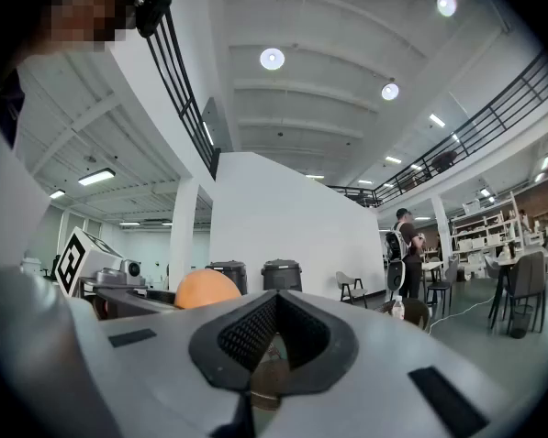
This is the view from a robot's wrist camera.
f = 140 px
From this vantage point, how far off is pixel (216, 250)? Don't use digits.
two hundred forty-seven centimetres

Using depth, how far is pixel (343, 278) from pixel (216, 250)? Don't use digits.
two hundred thirty-seven centimetres

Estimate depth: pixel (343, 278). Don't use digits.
two hundred seventeen centimetres

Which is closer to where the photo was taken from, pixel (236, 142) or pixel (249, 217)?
pixel (249, 217)

